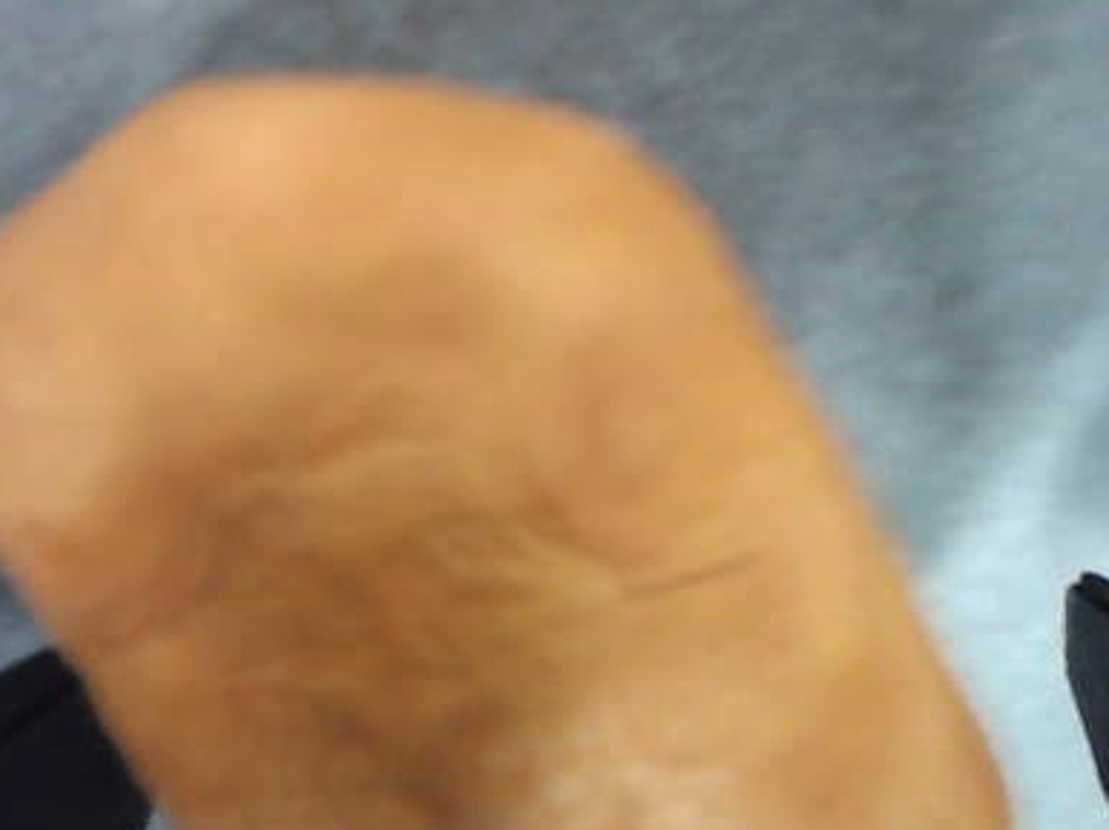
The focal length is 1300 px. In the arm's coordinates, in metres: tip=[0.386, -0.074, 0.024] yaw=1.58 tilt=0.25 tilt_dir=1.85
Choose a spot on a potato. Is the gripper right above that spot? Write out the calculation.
Potato: at (463, 564)
Spot straight below the gripper: (629, 624)
Offset right in the picture ≈ -0.019 m
Offset up in the picture ≈ 0.021 m
Picture right, in the arm's axes = (cos(yaw), sin(yaw)) = (cos(1.58), sin(1.58)) = (-0.009, 1.000)
Picture up, in the arm's axes = (-sin(yaw), cos(yaw)) = (-1.000, -0.009)
Move = offset right × picture right + offset up × picture up = -0.019 × (-0.009, 1.000) + 0.021 × (-1.000, -0.009) = (-0.021, -0.019) m
Goal = tip + move = (0.386, -0.074) + (-0.021, -0.019) = (0.365, -0.093) m
Length of the move = √((-0.021)² + (-0.019)²) = 0.028 m
Lined up (within 0.02 m)? 0.028 ≥ 0.02, so no
